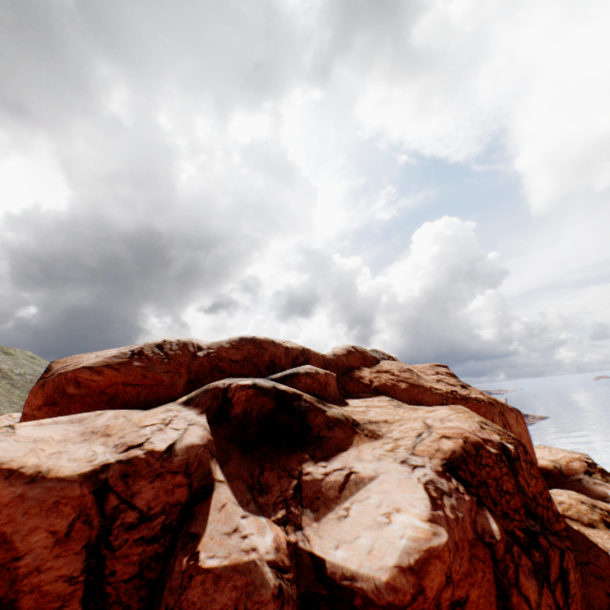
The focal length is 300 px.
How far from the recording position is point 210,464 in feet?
47.0

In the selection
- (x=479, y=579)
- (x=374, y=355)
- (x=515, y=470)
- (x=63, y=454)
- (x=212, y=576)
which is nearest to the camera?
(x=212, y=576)

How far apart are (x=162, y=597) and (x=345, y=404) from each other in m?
15.4

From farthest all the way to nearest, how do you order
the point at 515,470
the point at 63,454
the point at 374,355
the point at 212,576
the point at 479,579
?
the point at 374,355
the point at 515,470
the point at 63,454
the point at 479,579
the point at 212,576

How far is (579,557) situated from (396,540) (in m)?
13.5

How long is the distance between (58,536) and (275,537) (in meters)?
7.82

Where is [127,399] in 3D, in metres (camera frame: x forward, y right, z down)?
(21.64, -12.61, 6.73)

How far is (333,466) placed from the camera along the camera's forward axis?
1591 cm

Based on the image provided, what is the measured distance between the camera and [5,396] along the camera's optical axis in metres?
51.4

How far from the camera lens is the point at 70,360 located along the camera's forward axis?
24.4 meters

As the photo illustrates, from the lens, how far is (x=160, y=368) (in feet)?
75.5

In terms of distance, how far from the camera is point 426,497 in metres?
12.9

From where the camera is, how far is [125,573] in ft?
37.1

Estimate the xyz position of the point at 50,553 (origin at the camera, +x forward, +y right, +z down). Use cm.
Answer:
(1071, -892, 872)

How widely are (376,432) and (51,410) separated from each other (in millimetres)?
22382

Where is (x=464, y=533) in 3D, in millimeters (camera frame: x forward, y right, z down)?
(11992, 6277, 8975)

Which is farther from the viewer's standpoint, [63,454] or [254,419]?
[254,419]

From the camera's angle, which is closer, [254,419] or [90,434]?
[90,434]

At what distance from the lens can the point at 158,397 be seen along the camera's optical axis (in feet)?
74.2

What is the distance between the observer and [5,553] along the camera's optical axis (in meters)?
10.3

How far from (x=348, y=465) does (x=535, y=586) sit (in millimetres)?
8274

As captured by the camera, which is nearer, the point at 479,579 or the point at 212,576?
the point at 212,576

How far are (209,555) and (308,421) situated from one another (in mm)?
9061
